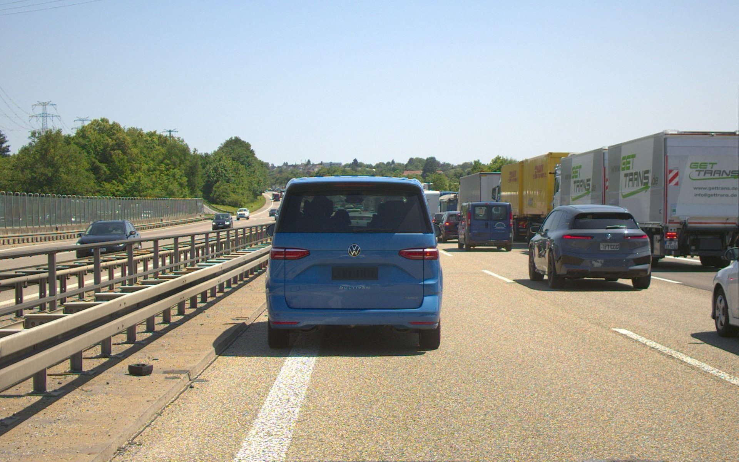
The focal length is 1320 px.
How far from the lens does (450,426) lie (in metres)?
9.40

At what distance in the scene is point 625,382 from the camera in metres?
11.7

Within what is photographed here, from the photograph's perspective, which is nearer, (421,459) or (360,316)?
(421,459)

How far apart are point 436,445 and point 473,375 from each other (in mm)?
3641

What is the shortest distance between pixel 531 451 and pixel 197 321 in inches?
370

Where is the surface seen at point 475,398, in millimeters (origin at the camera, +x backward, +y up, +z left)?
(-10722, -1391, -877)

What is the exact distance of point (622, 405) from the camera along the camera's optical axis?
10383 mm

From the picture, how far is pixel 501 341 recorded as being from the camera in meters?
15.6

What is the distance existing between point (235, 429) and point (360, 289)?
4.47m

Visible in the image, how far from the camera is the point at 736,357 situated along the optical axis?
13.8 meters

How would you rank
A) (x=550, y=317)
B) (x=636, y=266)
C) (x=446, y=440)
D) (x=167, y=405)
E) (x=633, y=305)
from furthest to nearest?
(x=636, y=266) → (x=633, y=305) → (x=550, y=317) → (x=167, y=405) → (x=446, y=440)

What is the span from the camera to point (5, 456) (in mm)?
7655

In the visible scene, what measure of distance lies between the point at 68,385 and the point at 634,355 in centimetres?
621

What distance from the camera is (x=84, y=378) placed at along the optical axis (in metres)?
11.0

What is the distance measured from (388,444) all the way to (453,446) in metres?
0.43

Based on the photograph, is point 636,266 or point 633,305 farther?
point 636,266

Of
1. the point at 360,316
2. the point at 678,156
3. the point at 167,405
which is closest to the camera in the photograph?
the point at 167,405

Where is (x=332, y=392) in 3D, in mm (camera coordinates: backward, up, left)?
(-11086, -1386, 288)

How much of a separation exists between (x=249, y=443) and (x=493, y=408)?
2.29 metres

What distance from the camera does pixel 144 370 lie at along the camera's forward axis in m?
11.1

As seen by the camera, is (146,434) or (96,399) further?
(96,399)

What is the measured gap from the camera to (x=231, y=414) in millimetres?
9839

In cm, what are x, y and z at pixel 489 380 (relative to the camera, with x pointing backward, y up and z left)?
(-1184, -138, -110)
